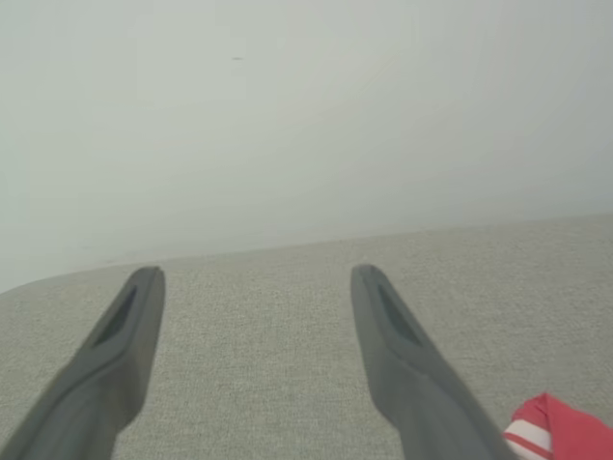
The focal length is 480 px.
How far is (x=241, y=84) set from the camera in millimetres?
585

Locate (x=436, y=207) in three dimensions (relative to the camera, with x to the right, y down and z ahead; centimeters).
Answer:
(17.5, -3.0, 64.9)

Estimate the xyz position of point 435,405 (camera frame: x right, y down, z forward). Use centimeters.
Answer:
(1.9, 2.6, 7.0)

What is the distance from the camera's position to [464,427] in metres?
0.065

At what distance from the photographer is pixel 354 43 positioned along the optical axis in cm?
56.4

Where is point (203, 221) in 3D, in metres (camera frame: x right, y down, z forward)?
(-0.148, -0.012, 0.671)

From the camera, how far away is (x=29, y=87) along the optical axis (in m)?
0.589

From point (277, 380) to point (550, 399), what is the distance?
150 mm

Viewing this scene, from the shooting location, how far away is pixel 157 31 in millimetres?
559

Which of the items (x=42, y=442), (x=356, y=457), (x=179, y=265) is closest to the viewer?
(x=42, y=442)

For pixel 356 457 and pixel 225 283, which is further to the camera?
pixel 225 283

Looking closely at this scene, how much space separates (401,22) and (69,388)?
569mm

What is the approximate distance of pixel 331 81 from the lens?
583 millimetres

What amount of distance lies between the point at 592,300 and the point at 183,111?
1.601 ft

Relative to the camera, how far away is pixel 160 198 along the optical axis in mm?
657

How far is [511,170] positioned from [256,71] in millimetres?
347

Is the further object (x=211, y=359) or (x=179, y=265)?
(x=179, y=265)

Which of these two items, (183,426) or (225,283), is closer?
(183,426)

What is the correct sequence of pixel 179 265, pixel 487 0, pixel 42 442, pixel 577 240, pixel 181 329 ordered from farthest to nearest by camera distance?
pixel 487 0, pixel 179 265, pixel 577 240, pixel 181 329, pixel 42 442

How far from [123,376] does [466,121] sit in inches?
23.38

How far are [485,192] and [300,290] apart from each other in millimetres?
363

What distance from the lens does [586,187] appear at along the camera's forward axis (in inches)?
24.96

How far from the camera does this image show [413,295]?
358 millimetres
